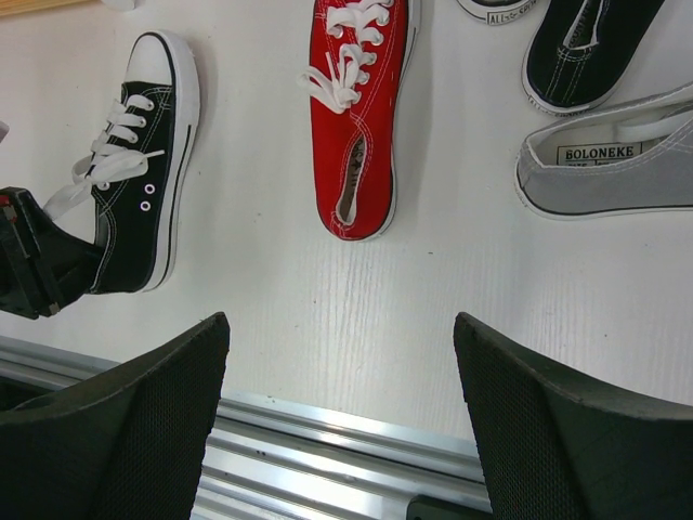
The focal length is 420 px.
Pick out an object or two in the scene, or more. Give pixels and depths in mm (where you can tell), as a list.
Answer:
- black sneaker [146, 163]: 397 mm
- grey sneaker [606, 163]
- red sneaker [357, 108]: 301 mm

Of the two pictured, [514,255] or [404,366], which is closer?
[514,255]

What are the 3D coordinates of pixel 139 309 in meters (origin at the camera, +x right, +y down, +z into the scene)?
(-0.220, 0.051, 0.450)

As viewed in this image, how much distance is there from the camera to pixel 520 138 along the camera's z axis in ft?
1.033

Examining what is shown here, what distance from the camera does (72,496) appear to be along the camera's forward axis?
0.065m

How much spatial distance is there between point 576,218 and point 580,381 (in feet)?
0.783

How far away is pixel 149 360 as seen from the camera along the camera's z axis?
10.0cm

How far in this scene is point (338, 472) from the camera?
1.205 ft

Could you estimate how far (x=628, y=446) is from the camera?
56 mm

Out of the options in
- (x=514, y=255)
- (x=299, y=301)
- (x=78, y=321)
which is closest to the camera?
(x=514, y=255)

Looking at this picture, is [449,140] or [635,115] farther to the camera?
[449,140]

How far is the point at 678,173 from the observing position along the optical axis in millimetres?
238

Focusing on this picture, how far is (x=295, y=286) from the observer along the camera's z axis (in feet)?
1.254

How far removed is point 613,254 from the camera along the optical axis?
0.292m

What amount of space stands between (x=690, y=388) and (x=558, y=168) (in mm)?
176

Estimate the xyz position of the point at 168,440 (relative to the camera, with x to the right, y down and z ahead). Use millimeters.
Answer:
(-40, 41, 96)

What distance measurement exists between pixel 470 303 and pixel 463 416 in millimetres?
88

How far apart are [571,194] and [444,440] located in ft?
0.682
